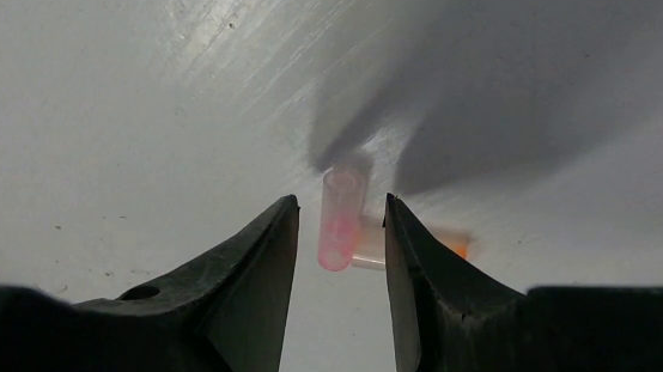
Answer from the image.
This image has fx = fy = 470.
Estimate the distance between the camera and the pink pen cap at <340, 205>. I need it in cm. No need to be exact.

16 cm

